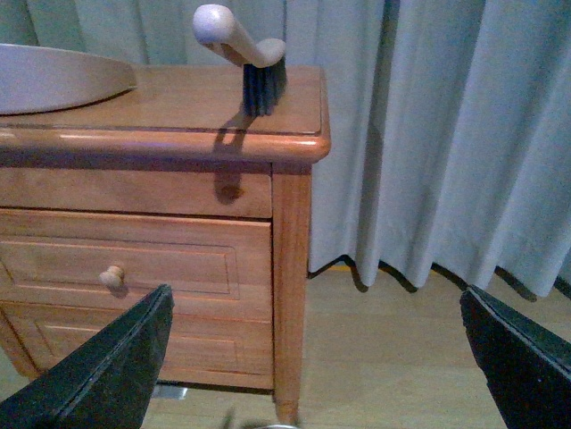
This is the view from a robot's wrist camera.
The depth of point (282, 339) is 46.9 cm.
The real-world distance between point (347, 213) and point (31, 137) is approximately 70.1 cm.
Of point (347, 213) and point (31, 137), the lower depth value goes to point (31, 137).
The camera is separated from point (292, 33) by 65.8 cm.
